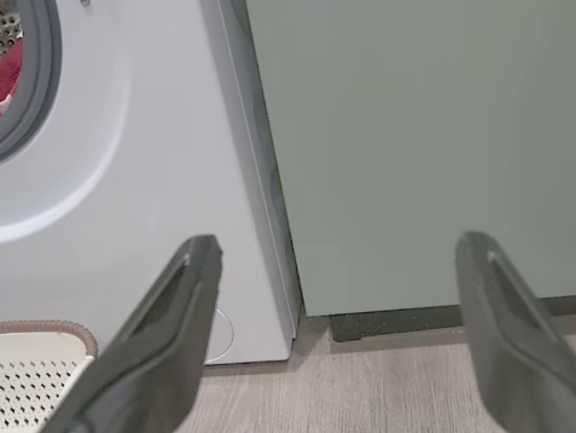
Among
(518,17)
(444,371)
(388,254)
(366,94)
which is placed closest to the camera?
(518,17)

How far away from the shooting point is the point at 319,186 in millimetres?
614

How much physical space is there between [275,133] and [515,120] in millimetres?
234

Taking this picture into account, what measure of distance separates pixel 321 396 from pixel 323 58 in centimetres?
41.3

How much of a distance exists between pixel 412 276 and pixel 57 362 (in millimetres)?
418

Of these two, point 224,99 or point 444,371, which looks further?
point 444,371

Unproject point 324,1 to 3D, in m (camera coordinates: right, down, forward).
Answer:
(0.032, -0.186, 0.510)

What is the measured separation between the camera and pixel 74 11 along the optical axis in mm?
544

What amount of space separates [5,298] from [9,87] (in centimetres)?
24.5

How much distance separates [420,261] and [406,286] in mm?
38

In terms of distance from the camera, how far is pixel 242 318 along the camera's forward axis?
2.330ft

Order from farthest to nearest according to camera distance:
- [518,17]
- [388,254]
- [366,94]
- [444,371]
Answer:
[444,371] > [388,254] > [366,94] > [518,17]

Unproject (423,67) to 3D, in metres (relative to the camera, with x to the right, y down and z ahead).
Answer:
(0.125, -0.137, 0.534)

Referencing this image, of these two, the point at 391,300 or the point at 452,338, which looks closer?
the point at 391,300

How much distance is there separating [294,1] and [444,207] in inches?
10.27

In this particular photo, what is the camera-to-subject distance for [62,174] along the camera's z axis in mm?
639

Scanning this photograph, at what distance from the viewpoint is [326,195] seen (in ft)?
2.030

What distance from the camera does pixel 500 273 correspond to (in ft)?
0.314

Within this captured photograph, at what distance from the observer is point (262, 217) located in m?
0.642

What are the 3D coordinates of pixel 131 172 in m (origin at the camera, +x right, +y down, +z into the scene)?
(-0.156, -0.044, 0.608)

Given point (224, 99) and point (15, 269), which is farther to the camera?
point (15, 269)

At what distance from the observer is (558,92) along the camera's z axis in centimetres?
53.6

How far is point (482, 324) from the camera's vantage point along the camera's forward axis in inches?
3.56
